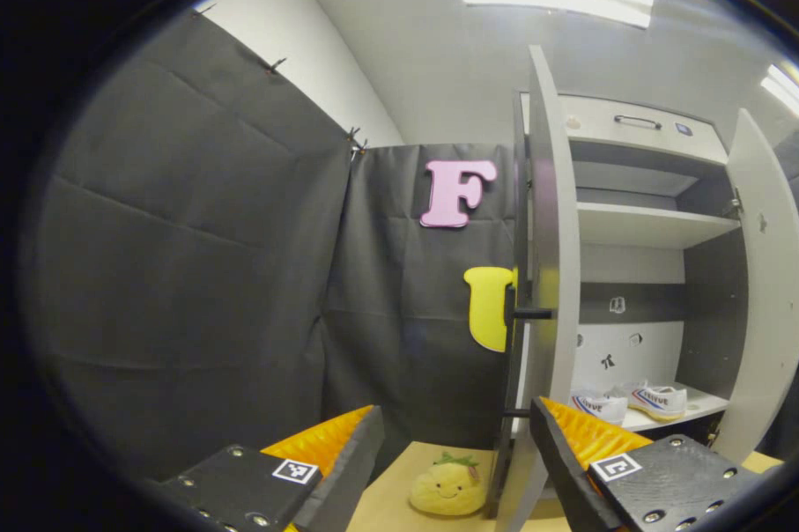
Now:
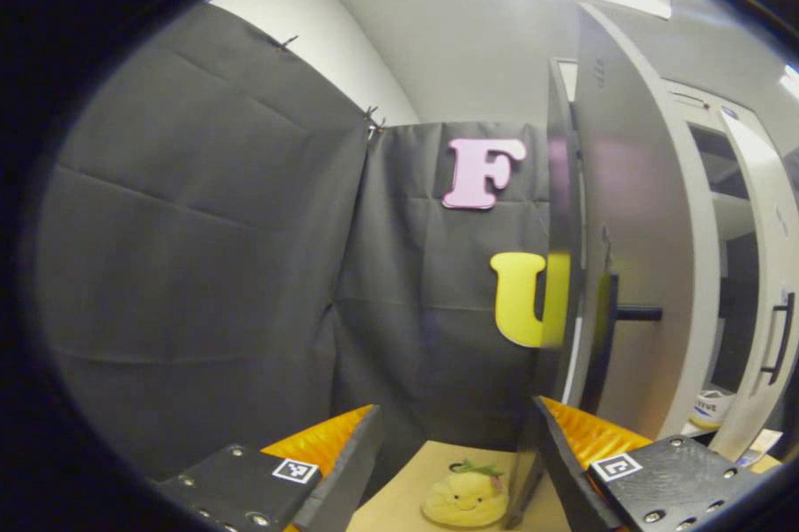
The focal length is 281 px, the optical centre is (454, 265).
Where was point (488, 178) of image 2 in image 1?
[461, 198]
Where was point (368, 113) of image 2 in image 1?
[351, 134]
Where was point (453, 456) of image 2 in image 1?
[436, 453]
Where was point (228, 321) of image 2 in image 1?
[228, 330]
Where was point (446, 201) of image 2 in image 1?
[423, 220]
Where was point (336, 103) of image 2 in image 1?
[321, 127]
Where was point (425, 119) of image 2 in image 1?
[407, 139]
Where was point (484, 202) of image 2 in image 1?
[458, 220]
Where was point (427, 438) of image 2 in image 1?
[411, 438]
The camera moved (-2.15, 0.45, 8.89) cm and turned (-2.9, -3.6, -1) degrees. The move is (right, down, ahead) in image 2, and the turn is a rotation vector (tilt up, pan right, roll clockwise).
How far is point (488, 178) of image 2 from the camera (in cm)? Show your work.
Match in image 1: (461, 198)
Lens distortion: too large to triangulate
Estimated depth ≈ 96.8 cm
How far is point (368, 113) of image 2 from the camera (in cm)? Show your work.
Match in image 1: (351, 134)
Lens distortion: too large to triangulate
Estimated depth ≈ 107.9 cm
